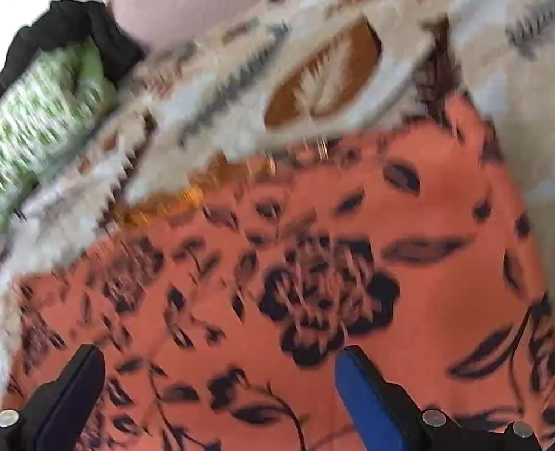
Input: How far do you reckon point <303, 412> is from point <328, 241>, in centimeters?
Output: 9.3
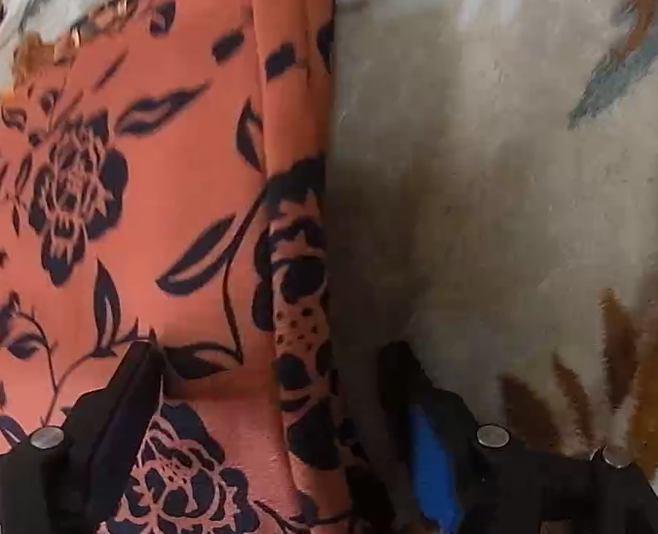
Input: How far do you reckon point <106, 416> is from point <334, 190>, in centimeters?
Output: 9.3
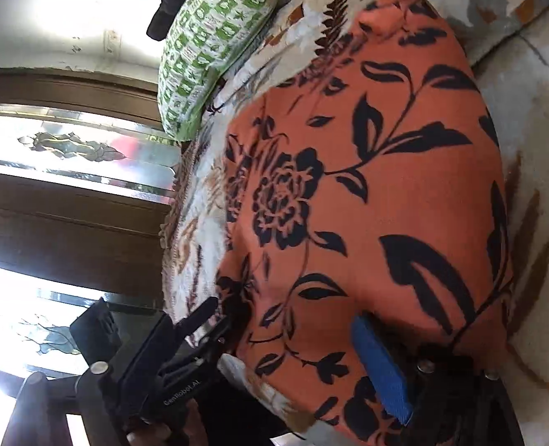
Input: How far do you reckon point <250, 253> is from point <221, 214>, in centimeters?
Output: 17.2
